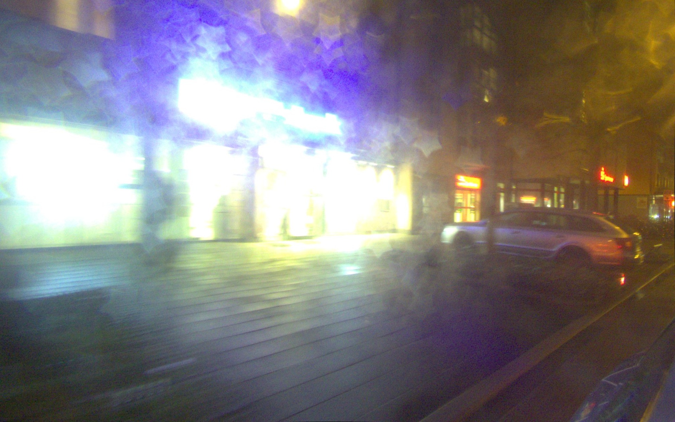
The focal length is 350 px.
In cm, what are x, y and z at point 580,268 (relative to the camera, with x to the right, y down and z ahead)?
(475, 113, 669)

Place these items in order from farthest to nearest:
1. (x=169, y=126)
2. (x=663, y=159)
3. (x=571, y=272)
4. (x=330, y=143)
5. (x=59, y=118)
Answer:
(x=663, y=159) > (x=330, y=143) > (x=169, y=126) > (x=59, y=118) > (x=571, y=272)

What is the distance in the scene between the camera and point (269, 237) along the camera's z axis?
1162cm

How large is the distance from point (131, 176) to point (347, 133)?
7.66 meters

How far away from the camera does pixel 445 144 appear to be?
1664 cm

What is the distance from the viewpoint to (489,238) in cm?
774

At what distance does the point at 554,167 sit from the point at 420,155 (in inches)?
441

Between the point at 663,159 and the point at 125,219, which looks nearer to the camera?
the point at 125,219

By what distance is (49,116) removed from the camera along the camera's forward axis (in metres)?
7.61

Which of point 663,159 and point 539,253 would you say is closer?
point 539,253

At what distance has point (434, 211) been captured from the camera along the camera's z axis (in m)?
16.1

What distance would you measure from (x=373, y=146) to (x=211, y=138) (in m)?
7.50

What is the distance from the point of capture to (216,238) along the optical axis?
1032 cm

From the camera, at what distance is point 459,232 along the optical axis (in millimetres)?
10391

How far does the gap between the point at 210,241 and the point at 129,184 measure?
2.52 m

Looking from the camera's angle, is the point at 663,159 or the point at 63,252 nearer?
the point at 63,252

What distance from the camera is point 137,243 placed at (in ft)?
29.4

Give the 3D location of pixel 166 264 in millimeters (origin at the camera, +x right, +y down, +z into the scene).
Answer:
(-3313, 1100, 6940)

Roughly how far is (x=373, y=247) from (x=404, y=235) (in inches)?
161

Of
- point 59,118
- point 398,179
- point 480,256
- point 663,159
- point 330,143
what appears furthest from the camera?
point 663,159

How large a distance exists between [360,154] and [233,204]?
4990mm

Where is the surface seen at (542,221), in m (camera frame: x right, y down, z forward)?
(5.22, 0.35, 8.70)

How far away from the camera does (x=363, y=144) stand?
1421cm
